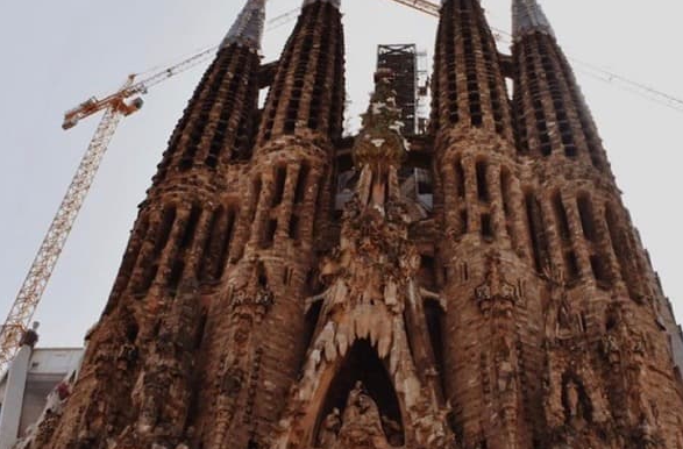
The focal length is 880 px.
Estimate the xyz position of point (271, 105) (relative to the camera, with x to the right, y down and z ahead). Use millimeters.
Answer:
(-2156, -3692, 27489)

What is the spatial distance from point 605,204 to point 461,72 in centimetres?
767

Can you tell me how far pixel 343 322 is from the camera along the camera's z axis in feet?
56.8

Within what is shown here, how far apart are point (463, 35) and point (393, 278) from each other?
1480cm

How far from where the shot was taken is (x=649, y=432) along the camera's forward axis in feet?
51.0

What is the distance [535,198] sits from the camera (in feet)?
75.6

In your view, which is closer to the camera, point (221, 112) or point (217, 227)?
point (217, 227)

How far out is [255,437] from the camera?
1687 centimetres

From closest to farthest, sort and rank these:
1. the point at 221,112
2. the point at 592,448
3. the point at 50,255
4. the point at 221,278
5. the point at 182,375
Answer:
the point at 592,448
the point at 182,375
the point at 221,278
the point at 221,112
the point at 50,255

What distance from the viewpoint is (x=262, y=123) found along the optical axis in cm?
2666

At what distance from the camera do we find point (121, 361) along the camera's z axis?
18.6 metres

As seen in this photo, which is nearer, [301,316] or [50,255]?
[301,316]

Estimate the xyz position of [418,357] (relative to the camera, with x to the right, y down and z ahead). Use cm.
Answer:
(151, 262, 1717)

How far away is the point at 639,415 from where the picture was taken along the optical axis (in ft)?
52.7

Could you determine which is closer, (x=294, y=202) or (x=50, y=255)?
(x=294, y=202)

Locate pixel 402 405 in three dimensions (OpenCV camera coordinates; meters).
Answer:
(1.12, 3.34, 16.10)

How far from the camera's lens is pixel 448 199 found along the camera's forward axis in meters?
22.8

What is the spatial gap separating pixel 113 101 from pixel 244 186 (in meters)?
38.1

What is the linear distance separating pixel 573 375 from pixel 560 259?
4.40 m

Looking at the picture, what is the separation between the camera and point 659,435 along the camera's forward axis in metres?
15.7

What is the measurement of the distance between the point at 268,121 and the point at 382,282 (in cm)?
1001

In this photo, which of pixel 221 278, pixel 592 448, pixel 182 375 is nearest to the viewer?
pixel 592 448

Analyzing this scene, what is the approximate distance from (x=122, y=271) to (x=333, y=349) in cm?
736
